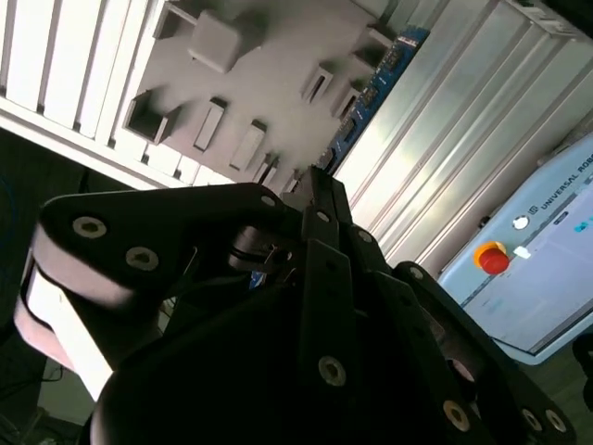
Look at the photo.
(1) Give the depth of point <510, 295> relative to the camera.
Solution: roughly 45.5 cm
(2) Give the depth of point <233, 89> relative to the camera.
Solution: roughly 37.2 cm
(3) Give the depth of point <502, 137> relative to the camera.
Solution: roughly 39.1 cm
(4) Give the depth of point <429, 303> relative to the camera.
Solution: roughly 11.6 cm
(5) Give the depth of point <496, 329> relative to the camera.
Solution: roughly 48.4 cm
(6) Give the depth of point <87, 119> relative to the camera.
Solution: roughly 40.2 cm
